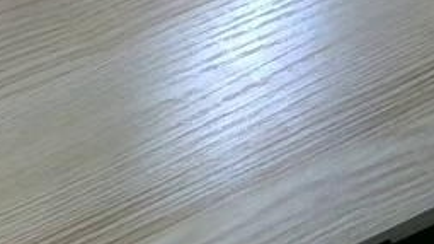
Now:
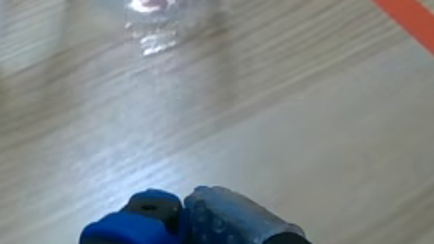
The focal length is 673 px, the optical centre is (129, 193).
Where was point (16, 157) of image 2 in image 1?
[33, 13]
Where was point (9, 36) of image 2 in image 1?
out of view
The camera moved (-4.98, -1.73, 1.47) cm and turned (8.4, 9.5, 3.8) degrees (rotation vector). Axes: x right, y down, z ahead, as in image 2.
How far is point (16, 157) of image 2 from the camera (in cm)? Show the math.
Same point in image 1: (33, 13)
Lens distortion: small
Corrected for the turn = (33, 13) rotated by (-8.4, -9.5, -3.8) degrees = (-89, 121)
Parallax in x = -89 - 16 = -105 px
Pixels from centre = -89 - 129 = -218 px
Depth = (focal length × move right - pixels from centre × move ahead) / parallax = (673 × (-4.98) - (-218) × 1.47) / (-105) = (-3351.54 - (-320.46)) / (-105) = -3031.08 / (-105) = 28.9 cm
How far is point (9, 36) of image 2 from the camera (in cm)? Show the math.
Same point in image 1: out of view, so can't triangulate
Depth by eye ≈ 32.4 cm
